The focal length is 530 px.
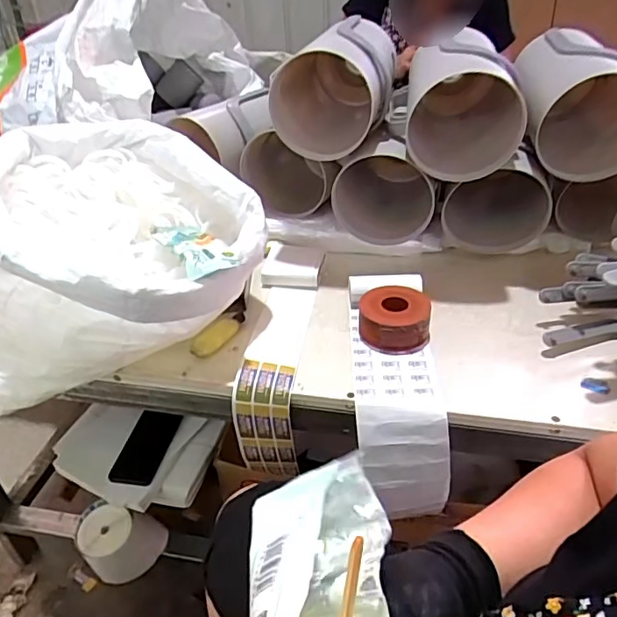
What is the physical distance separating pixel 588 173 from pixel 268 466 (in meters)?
0.626

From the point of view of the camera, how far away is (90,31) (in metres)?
1.127

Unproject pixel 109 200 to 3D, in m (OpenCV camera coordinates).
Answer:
(-0.299, -0.163, 0.799)

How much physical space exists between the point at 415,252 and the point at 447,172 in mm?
170

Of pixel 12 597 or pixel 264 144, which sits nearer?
pixel 264 144

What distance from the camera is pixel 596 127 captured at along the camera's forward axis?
0.865 m

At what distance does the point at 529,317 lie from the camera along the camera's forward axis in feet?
2.549

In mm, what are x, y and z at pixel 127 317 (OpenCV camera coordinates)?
(-216, 11, 636)

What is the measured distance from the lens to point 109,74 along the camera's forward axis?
111.8 cm

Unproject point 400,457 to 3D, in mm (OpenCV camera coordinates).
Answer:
(110, 180, 640)

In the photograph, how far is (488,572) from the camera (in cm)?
31.1

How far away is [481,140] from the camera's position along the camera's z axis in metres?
0.830

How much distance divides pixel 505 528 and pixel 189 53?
5.348ft

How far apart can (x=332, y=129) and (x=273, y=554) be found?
80.8cm

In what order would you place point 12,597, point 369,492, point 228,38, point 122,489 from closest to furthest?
point 369,492, point 122,489, point 12,597, point 228,38

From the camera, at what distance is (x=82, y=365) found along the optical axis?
672mm

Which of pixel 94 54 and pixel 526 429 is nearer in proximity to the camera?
pixel 526 429

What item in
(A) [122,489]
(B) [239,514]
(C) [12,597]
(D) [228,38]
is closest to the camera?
(B) [239,514]

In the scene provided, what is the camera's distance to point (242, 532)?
0.592 m

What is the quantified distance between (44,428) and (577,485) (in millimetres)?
1398

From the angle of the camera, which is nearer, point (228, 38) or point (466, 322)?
point (466, 322)

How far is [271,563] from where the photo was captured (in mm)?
244

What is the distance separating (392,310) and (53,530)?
2.674 feet
